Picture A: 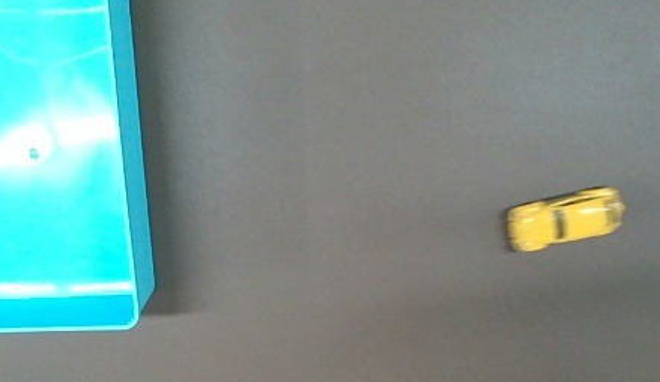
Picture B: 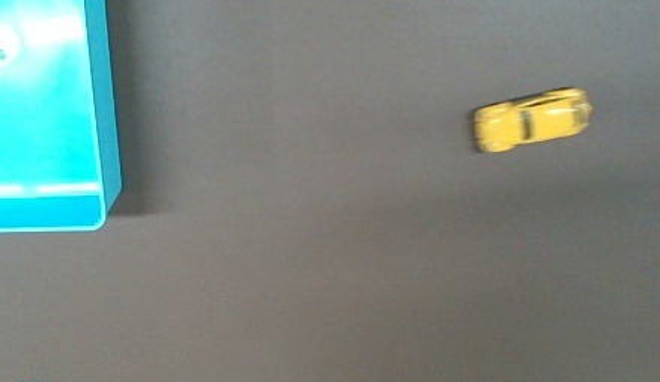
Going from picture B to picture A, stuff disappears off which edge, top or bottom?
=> bottom
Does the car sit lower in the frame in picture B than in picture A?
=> no
